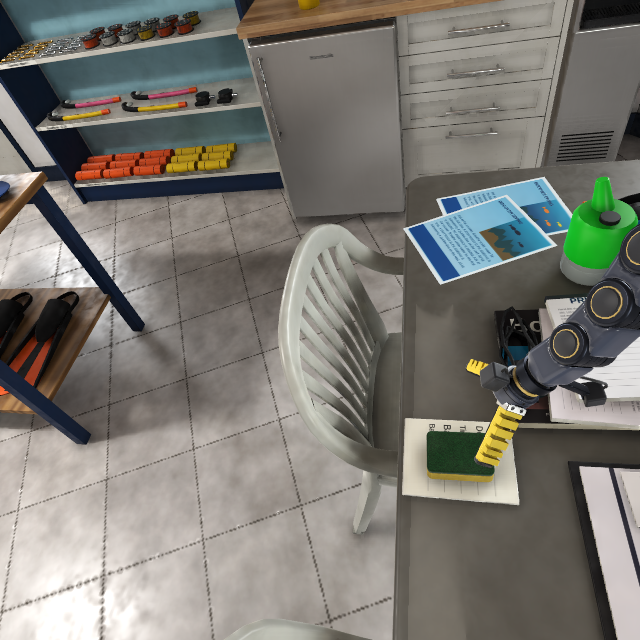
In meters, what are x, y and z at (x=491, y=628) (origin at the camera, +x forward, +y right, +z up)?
(0.579, 0.213, -0.384)

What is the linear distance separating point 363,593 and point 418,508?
757 millimetres

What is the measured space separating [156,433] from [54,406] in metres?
0.353

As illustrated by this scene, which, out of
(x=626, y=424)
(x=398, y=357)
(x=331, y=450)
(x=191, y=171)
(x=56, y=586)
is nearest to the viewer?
(x=626, y=424)

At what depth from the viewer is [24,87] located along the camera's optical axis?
2450mm

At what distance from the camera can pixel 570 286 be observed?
2.933ft

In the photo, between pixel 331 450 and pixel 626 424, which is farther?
pixel 331 450

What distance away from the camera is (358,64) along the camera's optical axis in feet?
5.701

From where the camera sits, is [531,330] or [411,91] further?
[411,91]

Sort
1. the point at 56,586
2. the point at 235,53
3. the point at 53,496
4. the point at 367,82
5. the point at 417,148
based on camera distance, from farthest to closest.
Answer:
the point at 235,53 > the point at 417,148 > the point at 367,82 > the point at 53,496 > the point at 56,586

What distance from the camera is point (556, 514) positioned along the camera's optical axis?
64.7 centimetres

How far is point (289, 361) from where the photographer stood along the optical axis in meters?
0.782

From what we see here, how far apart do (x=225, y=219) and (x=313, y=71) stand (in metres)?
0.973

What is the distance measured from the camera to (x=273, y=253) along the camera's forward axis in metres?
2.266

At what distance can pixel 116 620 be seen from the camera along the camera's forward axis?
1345 millimetres

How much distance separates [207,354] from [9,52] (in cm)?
191.6

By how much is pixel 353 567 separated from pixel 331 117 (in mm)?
1645

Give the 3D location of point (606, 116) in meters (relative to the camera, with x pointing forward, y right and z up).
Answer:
(2.009, 1.236, 0.878)

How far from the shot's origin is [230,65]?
2.395 meters

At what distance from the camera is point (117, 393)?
1882 mm

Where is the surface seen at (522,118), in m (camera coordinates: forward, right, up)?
(1.843, 0.801, 0.797)

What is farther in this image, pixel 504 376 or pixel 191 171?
pixel 191 171

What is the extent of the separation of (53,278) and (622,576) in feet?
8.678
